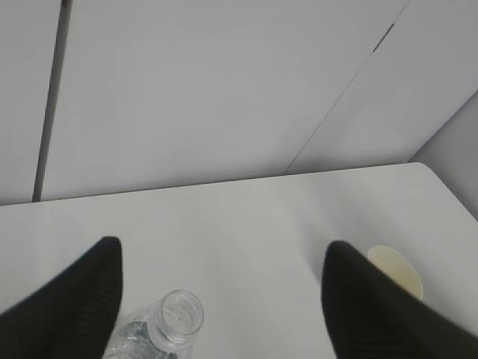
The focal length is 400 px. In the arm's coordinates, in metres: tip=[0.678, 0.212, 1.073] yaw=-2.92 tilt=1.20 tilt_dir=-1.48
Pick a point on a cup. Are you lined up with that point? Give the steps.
Cup: at (397, 267)
Spot straight below the gripper: below the image
Error right in the image ~ 0.315 m
Error up in the image ~ 0.197 m
Image right, in the arm's axes = (cos(yaw), sin(yaw)) = (cos(-2.92), sin(-2.92)) = (-0.976, -0.220)
Image up, in the arm's axes = (-sin(yaw), cos(yaw)) = (0.220, -0.976)
Move = error right * image right + error up * image up = 0.315 * (-0.976, -0.220) + 0.197 * (0.220, -0.976) = (-0.264, -0.262) m
Target = tip + move = (0.678, 0.212) + (-0.264, -0.262) = (0.414, -0.050) m
Distance to move = sqrt((-0.264)**2 + (-0.262)**2) = 0.372 m
Lined up (within 0.02 m)? 0.372 >= 0.02, so no
